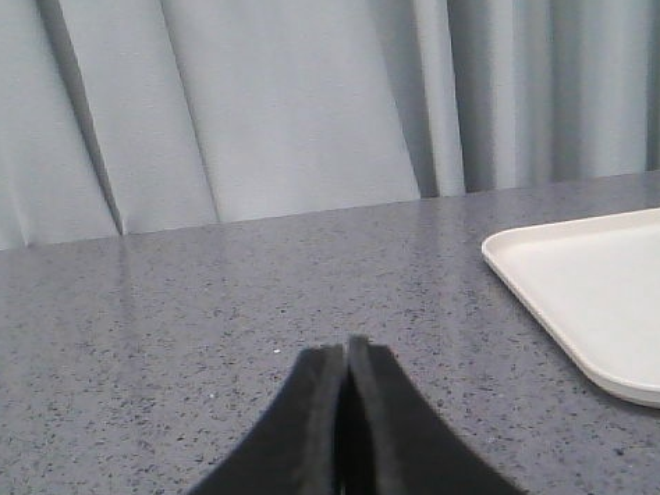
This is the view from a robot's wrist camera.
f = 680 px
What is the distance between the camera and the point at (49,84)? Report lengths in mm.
569

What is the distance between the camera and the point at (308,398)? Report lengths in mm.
94

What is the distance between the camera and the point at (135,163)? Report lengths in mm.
594

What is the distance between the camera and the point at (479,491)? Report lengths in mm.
69

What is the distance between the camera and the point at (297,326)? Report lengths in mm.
395

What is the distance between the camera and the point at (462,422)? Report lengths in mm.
285

